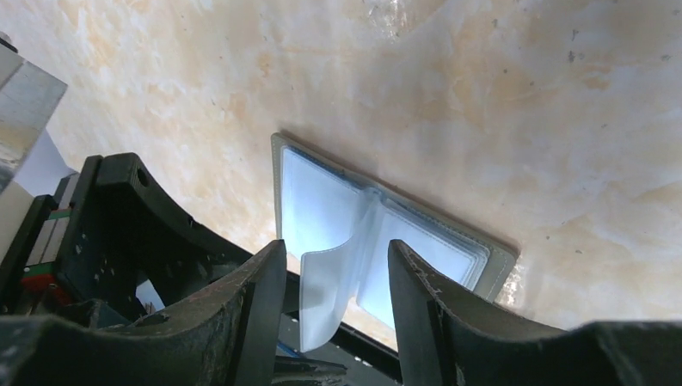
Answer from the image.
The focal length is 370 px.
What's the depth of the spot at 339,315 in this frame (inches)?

about 9.2 in

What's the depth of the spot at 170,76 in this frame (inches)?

about 11.5 in

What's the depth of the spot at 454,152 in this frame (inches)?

about 6.7 in

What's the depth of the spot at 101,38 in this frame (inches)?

about 13.2 in

